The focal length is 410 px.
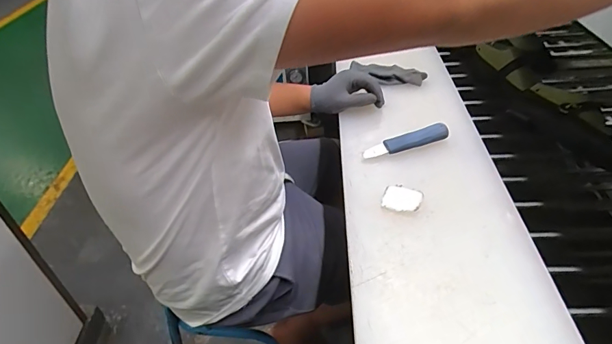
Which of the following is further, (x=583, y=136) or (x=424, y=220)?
(x=583, y=136)

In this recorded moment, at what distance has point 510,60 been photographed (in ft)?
2.813

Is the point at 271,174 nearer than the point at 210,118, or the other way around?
the point at 210,118

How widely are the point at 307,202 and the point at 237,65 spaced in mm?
457

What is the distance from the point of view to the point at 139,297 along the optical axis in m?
1.395

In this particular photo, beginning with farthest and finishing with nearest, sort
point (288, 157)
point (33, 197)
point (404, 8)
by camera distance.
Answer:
point (33, 197), point (288, 157), point (404, 8)

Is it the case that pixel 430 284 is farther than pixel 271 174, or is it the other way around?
pixel 271 174

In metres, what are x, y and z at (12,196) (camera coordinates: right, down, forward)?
(-1.312, 0.109, 1.826)

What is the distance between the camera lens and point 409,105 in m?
0.776

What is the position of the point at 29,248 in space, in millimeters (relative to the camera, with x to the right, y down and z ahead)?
(-680, 187, 1002)

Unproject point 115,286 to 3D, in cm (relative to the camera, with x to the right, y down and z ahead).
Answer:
(-64.5, 38.8, 138.1)

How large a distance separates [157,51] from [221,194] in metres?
0.221

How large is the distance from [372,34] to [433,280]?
31.3cm

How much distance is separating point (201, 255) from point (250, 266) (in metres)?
0.094

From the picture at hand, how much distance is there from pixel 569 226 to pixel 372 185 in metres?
0.319

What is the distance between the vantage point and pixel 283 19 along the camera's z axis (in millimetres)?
346

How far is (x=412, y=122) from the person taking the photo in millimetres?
721

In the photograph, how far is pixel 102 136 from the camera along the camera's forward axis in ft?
1.540

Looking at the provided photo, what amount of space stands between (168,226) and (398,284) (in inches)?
12.41

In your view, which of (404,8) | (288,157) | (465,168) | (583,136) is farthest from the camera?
(288,157)

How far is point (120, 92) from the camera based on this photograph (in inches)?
17.03

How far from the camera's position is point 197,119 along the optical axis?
46.6 cm

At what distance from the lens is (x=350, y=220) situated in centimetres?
58.8
